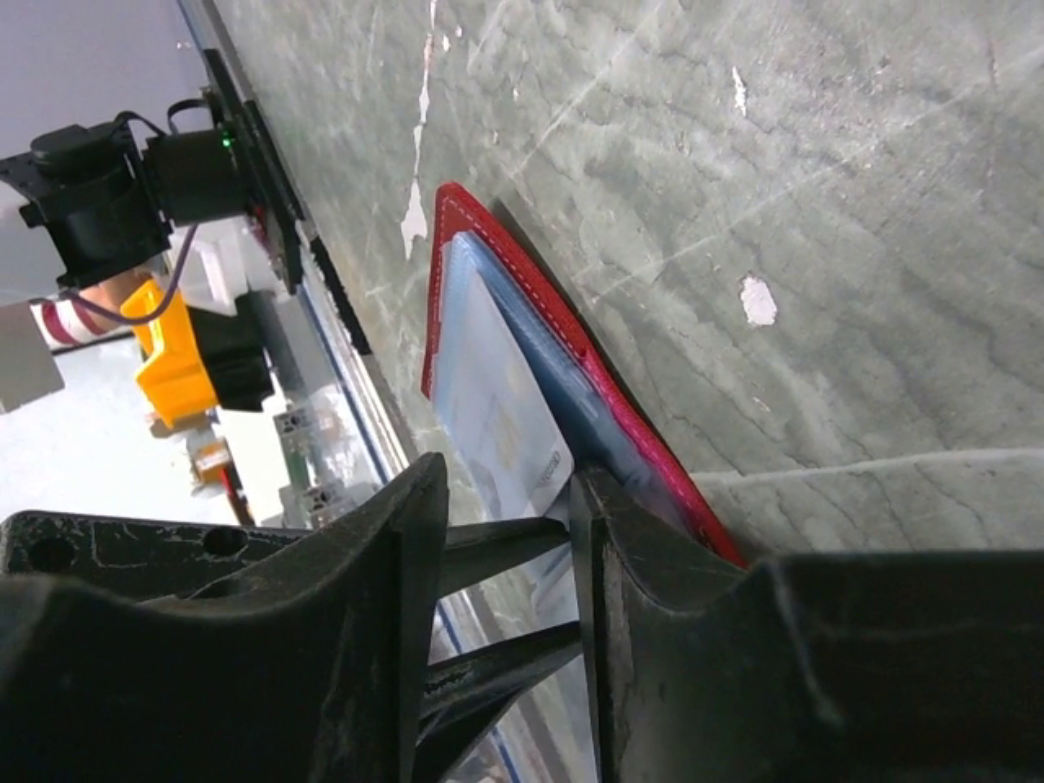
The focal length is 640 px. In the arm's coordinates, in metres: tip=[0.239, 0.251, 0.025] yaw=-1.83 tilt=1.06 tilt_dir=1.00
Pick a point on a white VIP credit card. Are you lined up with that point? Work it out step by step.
White VIP credit card: at (486, 398)
Spot straight below the gripper: (547, 449)
Offset right in the picture: about -0.030 m
Offset up in the picture: about -0.004 m
Picture right, in the arm's axes = (cos(yaw), sin(yaw)) = (cos(-1.83), sin(-1.83)) = (-0.256, -0.967)
Picture up, in the arm's axes = (-sin(yaw), cos(yaw)) = (0.967, -0.256)
Move = offset right * picture right + offset up * picture up = -0.030 * (-0.256, -0.967) + (-0.004) * (0.967, -0.256) = (0.004, 0.030) m
Goal = tip + move = (0.239, 0.251) + (0.004, 0.030) = (0.243, 0.281) m
Distance to move = sqrt(0.004^2 + 0.030^2) = 0.030 m
Lined up (within 0.02 m)? 0.030 >= 0.02, so no
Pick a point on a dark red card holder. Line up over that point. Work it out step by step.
Dark red card holder: at (459, 211)
Spot straight below the gripper: (547, 449)
Offset right in the picture: about -0.041 m
Offset up in the picture: about 0.046 m
Picture right, in the arm's axes = (cos(yaw), sin(yaw)) = (cos(-1.83), sin(-1.83)) = (-0.256, -0.967)
Picture up, in the arm's axes = (-sin(yaw), cos(yaw)) = (0.967, -0.256)
Move = offset right * picture right + offset up * picture up = -0.041 * (-0.256, -0.967) + 0.046 * (0.967, -0.256) = (0.055, 0.028) m
Goal = tip + move = (0.239, 0.251) + (0.055, 0.028) = (0.294, 0.279) m
Distance to move = sqrt(0.055^2 + 0.028^2) = 0.062 m
Lined up to begin with (within 0.02 m)? 0.062 >= 0.02, so no
